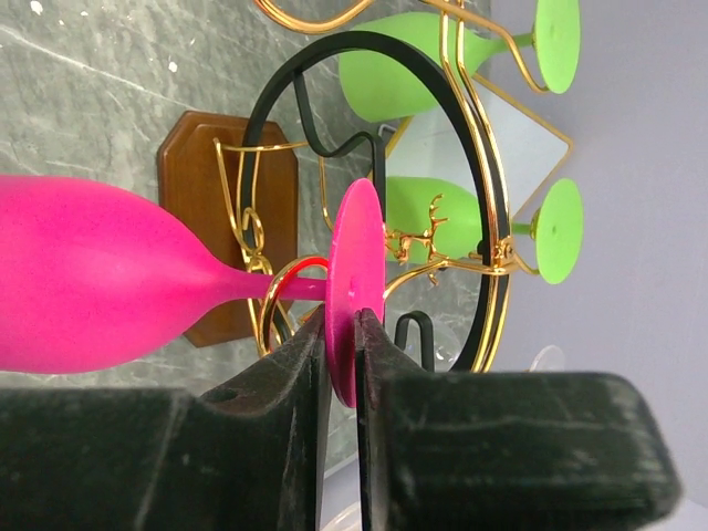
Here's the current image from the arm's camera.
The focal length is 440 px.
Input: Find the depth of point x=145, y=491. I need it in metres.
Output: 0.034m
Input: Next: point x=457, y=366 or point x=164, y=350, which is closer to the camera?
Output: point x=457, y=366
Input: How much extra depth does point x=646, y=209 have over point x=479, y=330 in metres?
Output: 0.314m
Input: farther from camera: point x=418, y=475 than point x=106, y=96? Yes or no?
Output: no
Input: Q: distance between point x=145, y=491 and point x=106, y=96 in metres?
Output: 0.386m
